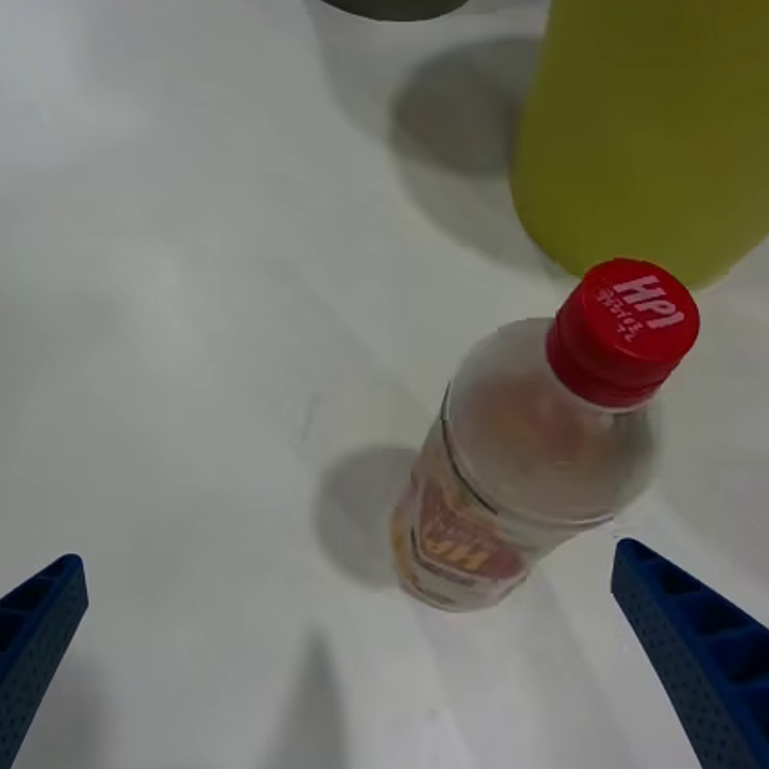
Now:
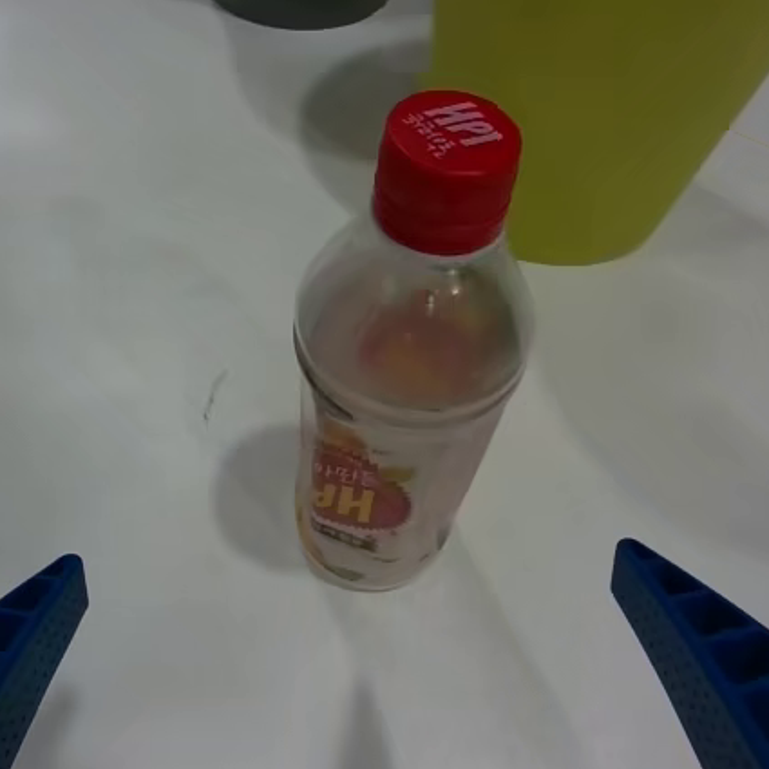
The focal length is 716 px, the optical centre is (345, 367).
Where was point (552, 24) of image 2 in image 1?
[674, 90]
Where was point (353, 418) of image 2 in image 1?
[495, 512]
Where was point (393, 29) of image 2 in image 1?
[481, 24]
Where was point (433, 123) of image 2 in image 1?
[622, 301]
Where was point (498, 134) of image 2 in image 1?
[680, 315]
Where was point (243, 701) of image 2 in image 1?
[342, 704]
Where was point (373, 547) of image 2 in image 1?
[471, 585]
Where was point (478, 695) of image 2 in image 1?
[548, 711]
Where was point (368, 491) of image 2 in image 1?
[484, 552]
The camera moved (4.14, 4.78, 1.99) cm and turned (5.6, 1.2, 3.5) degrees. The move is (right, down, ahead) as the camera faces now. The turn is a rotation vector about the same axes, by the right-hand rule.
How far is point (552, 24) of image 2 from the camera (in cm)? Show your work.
In image 1: (674, 90)
Lens distortion: small
With the camera's turn undone = (674, 90) rotated by (-5.6, -1.2, -3.5) degrees = (631, 152)
Parallax in y = 152 - 24 = 128 px
Pixels from centre = 152 - 367 = -215 px
Depth = (focal length * move down - pixels from centre * move ahead) / parallax = (716 * 4.78 - (-215) * 1.99) / 128 = (3422.48 - (-427.85)) / 128 = 3850.33 / 128 = 30.1 cm
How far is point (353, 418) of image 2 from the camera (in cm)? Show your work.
In image 1: (495, 512)
Lens distortion: small
With the camera's turn undone = (495, 512) rotated by (-5.6, -1.2, -3.5) degrees = (494, 576)
Parallax in y = 576 - 418 = 158 px
Pixels from centre = 576 - 367 = 209 px
Depth = (focal length * move down - pixels from centre * move ahead) / parallax = (716 * 4.78 - 209 * 1.99) / 158 = (3422.48 - 415.91) / 158 = 3006.57 / 158 = 19.0 cm
